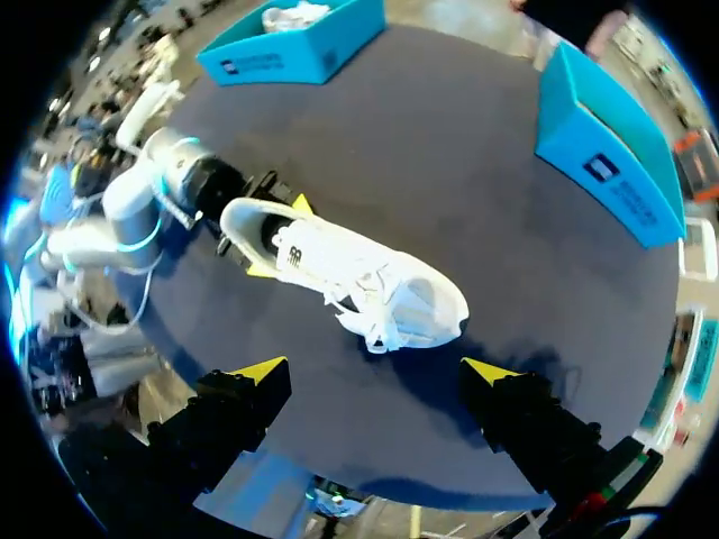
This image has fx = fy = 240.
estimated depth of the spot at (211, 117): 36.7 cm
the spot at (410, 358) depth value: 29.1 cm
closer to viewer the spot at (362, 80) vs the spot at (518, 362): the spot at (518, 362)
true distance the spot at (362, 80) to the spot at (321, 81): 7.8 cm
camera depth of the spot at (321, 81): 33.1 cm
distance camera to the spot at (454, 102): 31.2 cm
